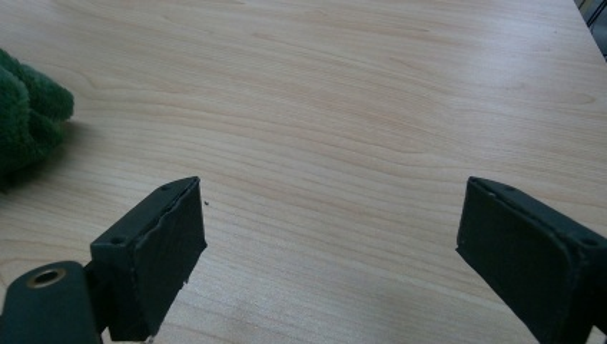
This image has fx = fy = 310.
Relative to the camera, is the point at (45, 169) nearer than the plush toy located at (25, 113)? No.
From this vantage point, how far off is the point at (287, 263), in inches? Approx. 5.2 in.
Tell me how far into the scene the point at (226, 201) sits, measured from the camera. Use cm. Approx. 15.3 cm.
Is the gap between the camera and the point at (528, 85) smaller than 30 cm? Yes.
